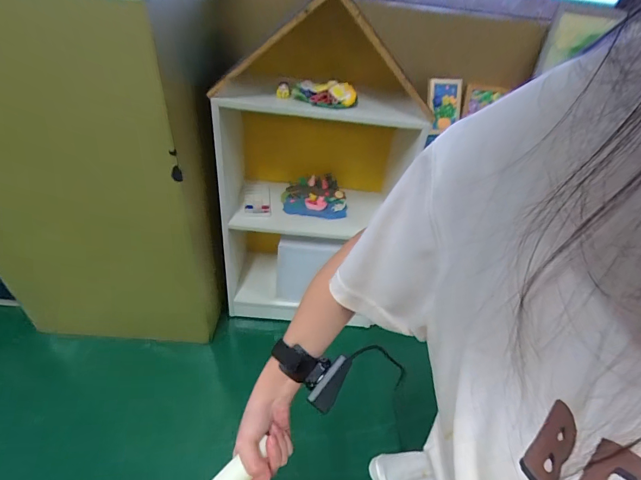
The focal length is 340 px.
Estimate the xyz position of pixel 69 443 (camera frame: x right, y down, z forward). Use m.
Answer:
(-0.813, 0.660, 1.117)

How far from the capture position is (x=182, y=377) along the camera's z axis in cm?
128.4

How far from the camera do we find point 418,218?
0.825 feet

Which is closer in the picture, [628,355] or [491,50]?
[628,355]

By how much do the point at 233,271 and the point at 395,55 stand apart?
0.959 meters

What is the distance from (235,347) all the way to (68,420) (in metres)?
0.587

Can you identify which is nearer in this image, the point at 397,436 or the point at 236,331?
the point at 397,436

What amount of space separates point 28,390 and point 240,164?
1128 mm

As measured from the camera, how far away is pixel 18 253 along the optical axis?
3.661ft

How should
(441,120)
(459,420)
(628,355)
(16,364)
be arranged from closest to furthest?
(628,355), (459,420), (441,120), (16,364)

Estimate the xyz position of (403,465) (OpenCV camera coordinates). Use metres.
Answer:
(0.087, 0.236, 0.361)

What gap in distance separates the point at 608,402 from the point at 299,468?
115.6 centimetres

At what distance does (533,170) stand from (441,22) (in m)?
1.209

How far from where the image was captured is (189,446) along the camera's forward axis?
1148 millimetres

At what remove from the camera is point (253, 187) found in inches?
56.85

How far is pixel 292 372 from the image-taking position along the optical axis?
0.405 metres

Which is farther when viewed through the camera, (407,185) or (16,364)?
(16,364)

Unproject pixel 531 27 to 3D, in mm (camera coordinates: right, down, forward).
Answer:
(742, -748, 1212)

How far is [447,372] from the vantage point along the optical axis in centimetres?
22.8

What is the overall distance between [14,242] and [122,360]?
1.809ft

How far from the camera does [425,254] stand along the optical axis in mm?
250

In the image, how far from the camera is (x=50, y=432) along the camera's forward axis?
114.3 cm

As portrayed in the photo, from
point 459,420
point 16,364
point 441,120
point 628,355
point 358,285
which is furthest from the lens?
point 16,364
